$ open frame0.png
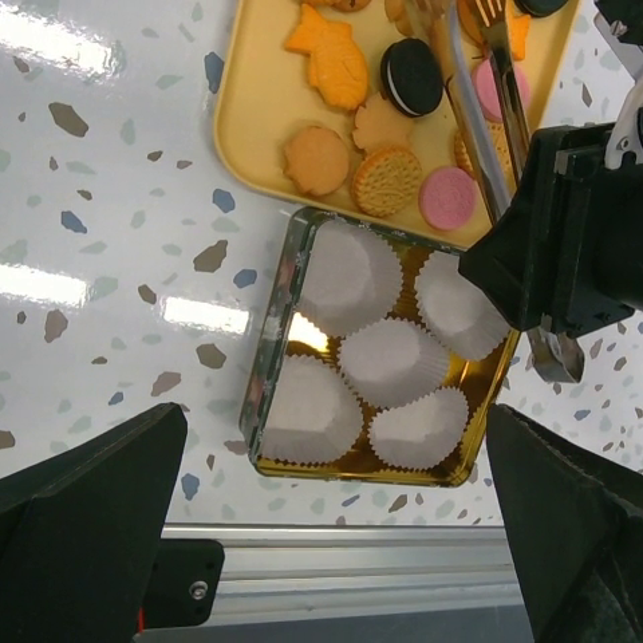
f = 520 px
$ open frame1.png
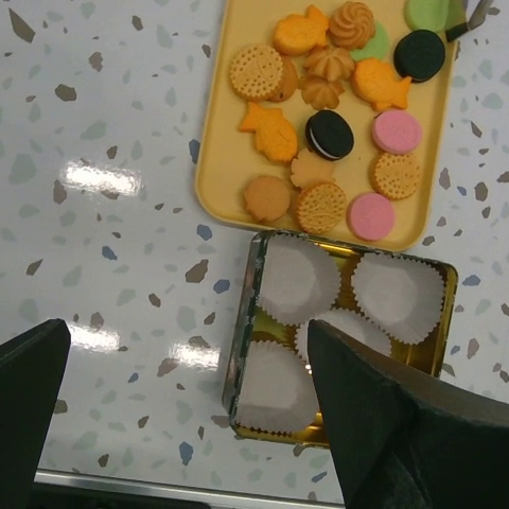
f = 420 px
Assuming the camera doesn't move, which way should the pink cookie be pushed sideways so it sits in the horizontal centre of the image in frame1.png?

Left

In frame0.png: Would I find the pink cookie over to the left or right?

Right

